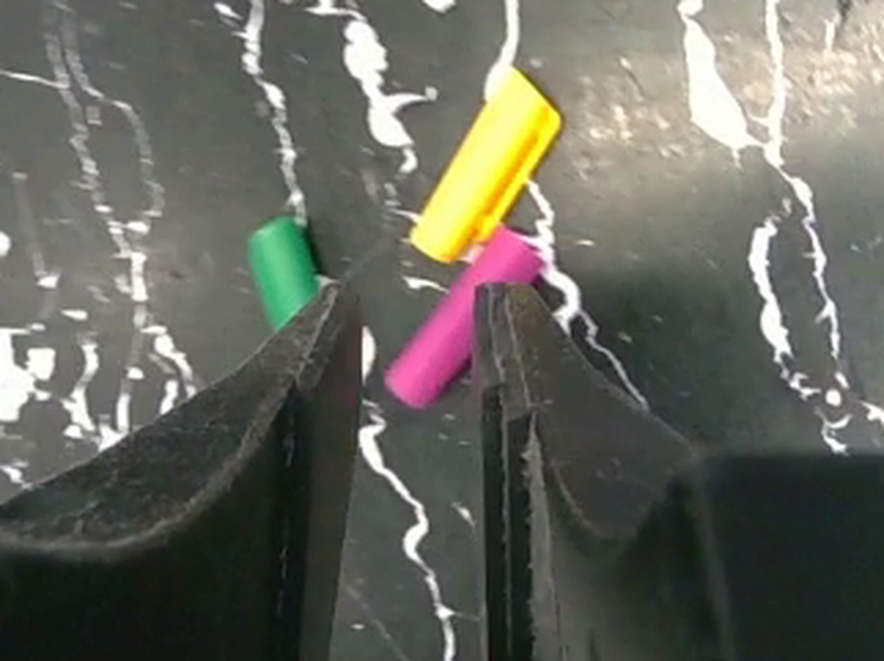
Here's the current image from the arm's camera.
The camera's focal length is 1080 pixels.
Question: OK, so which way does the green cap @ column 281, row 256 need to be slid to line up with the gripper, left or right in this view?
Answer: right

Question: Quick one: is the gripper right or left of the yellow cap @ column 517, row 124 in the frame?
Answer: left

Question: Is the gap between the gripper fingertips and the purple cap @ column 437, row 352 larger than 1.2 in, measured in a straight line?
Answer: yes

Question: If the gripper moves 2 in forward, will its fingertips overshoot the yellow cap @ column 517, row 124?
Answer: no

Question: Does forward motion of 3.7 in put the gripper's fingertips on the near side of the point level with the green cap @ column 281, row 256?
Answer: no

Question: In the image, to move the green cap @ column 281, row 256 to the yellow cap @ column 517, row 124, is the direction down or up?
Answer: up

